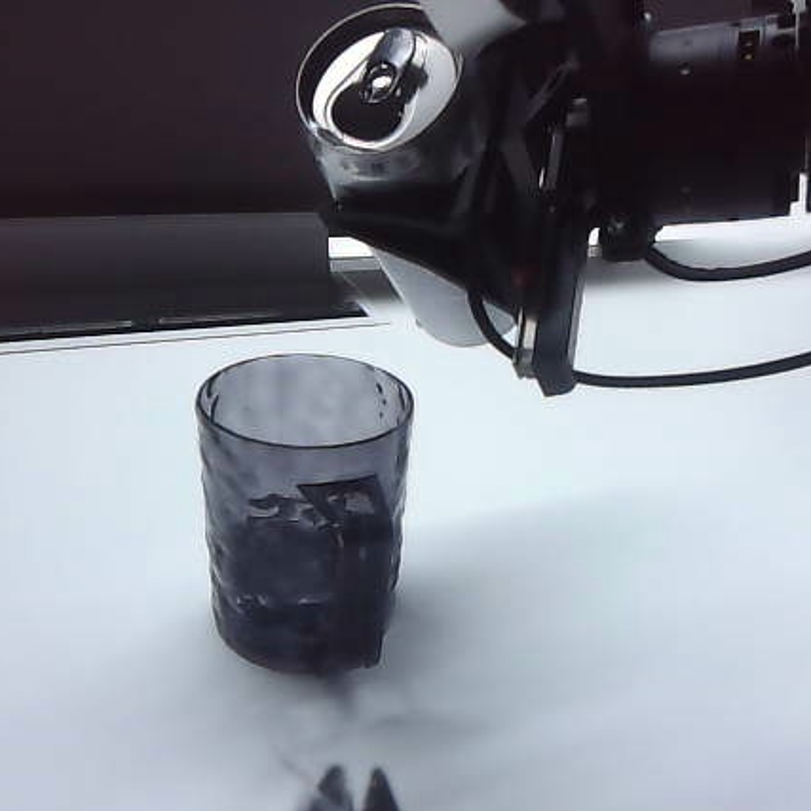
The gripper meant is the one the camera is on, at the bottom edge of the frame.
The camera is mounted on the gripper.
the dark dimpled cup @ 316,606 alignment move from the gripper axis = 35 millimetres to the left and 116 millimetres down
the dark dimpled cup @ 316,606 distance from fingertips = 215 millimetres
